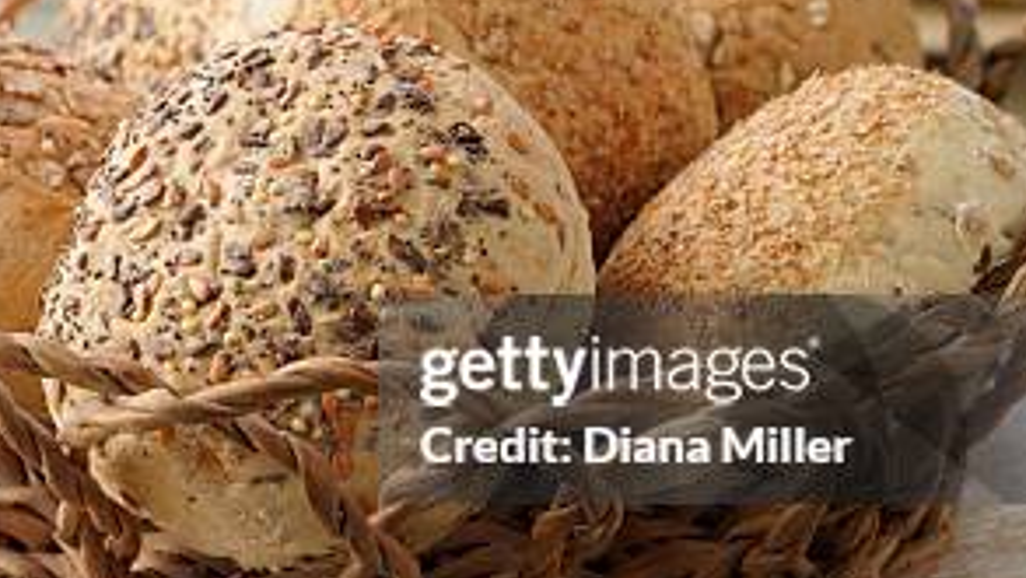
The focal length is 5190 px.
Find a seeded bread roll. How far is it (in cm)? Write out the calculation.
Position in the image: (295, 250)
Edge pixels: (92, 460), (484, 75)
Span in pixels = √((484 - 92)² + (460 - 75)²) = 549 px
True span ≈ 9.1 cm
Distance from the camera = focal length × true span / span in pixels = 5190 × 9.1 / 549 = 86.0 cm
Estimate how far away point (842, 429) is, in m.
0.867
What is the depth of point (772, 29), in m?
0.977
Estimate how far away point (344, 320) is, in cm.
84.8
